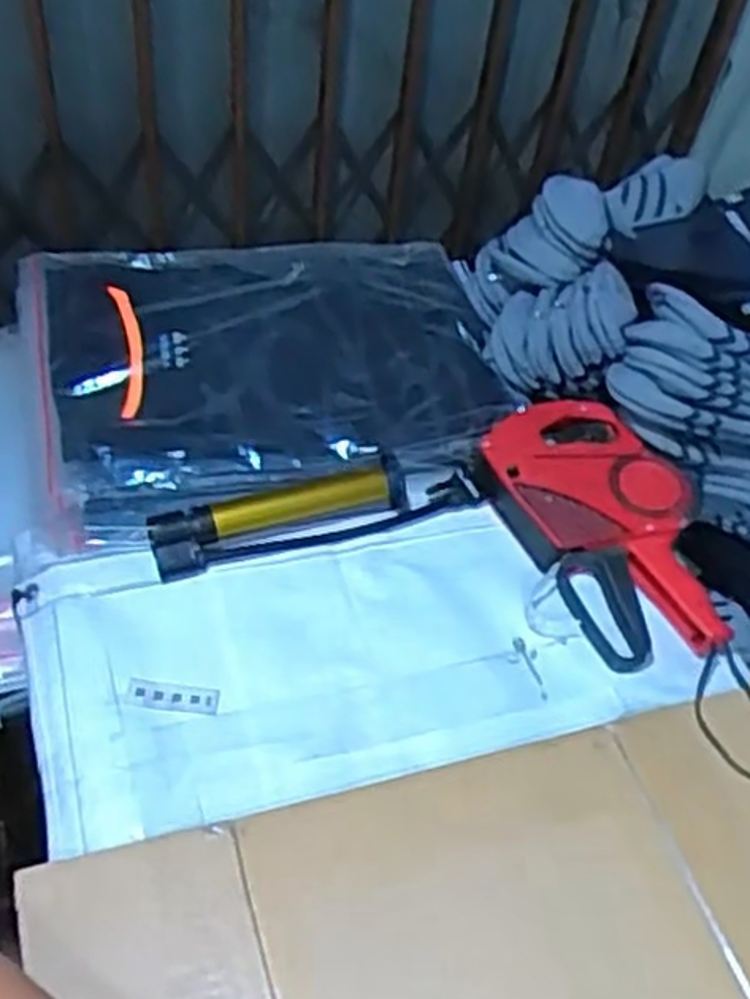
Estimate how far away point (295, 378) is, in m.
0.885
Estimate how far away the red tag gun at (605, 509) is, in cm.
80.7
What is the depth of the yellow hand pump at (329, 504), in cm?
80.1
